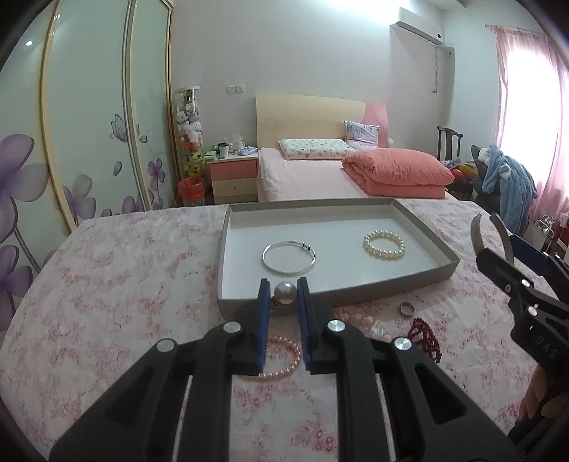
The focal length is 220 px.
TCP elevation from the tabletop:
9.5 cm.
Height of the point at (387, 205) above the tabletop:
2.1 cm.
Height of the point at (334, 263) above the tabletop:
0.0 cm.
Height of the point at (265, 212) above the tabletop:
2.0 cm.
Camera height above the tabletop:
19.5 cm.
